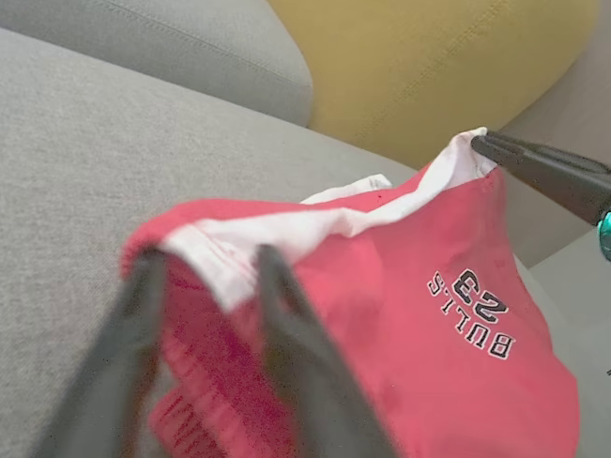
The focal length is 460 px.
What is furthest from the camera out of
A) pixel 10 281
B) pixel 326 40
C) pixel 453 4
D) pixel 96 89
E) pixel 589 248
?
pixel 589 248

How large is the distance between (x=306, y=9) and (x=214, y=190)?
2.186 feet

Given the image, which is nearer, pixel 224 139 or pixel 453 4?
pixel 224 139

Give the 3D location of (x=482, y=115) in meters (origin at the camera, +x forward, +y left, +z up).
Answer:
(0.800, -0.279, 0.183)

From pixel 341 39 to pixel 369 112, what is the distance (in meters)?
0.130

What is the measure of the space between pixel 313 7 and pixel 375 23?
13.8 centimetres

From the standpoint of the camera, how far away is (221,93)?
557mm

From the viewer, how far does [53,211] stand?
15.4 centimetres

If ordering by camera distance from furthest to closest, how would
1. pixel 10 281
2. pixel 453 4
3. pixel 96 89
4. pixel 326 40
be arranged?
pixel 326 40, pixel 453 4, pixel 96 89, pixel 10 281

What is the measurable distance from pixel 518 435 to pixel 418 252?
3.92 inches

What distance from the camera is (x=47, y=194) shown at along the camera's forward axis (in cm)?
15.7

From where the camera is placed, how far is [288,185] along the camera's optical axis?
0.974 ft

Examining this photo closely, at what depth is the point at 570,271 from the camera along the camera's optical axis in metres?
1.076

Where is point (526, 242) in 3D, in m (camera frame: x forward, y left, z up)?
(0.898, -0.381, -0.023)

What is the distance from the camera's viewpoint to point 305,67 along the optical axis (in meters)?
0.697

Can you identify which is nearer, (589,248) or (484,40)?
(484,40)

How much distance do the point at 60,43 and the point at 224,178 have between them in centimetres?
28.4

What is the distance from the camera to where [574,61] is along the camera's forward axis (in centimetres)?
84.4

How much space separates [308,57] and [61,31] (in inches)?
18.07

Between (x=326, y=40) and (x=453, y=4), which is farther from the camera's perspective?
(x=326, y=40)

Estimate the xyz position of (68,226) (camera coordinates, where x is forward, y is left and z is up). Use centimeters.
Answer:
(15.4, 8.5, 0.1)

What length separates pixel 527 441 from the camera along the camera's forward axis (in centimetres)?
21.3

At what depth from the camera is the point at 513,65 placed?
0.722m
